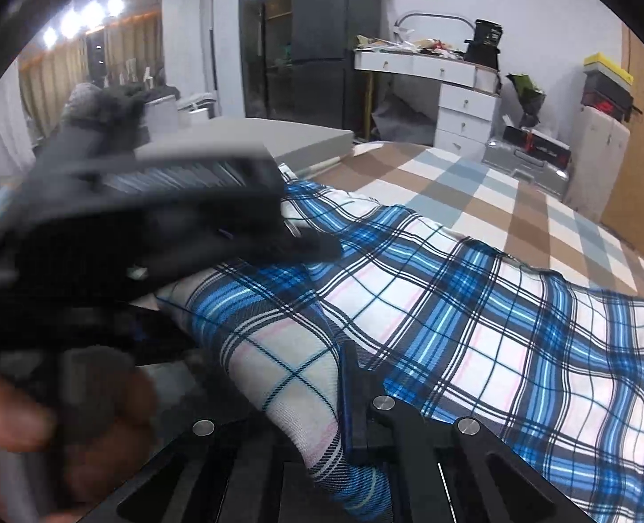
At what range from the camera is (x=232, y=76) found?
2008 millimetres

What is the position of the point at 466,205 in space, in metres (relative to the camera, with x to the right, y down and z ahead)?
(0.178, -0.071, 0.300)

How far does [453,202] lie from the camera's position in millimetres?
304

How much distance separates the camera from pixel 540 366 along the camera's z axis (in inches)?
4.60

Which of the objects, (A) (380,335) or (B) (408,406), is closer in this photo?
(B) (408,406)

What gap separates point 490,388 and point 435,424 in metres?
0.066

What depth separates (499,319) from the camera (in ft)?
0.475

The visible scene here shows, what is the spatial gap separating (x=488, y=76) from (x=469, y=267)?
155.7 centimetres

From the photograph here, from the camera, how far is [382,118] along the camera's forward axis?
1.644 m

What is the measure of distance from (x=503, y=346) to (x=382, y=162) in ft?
1.095

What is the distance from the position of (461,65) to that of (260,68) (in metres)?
1.626

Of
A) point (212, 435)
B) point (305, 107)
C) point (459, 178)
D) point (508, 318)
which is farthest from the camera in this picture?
point (305, 107)

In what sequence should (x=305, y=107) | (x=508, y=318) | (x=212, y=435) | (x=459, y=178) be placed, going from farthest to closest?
(x=305, y=107)
(x=459, y=178)
(x=508, y=318)
(x=212, y=435)

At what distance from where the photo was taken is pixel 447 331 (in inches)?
5.48

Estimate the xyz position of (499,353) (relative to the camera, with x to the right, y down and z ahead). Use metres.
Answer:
(0.102, 0.052, 0.126)

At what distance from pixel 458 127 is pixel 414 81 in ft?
1.756

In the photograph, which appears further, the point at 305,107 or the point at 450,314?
the point at 305,107

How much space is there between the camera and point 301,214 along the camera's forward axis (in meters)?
0.229

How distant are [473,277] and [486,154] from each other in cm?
128.5

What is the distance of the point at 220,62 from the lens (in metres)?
1.954

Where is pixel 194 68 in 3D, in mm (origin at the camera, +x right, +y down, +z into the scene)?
(-1242, -1875, 1917)

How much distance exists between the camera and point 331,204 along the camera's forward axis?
0.236 m

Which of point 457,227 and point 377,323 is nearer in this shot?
point 377,323
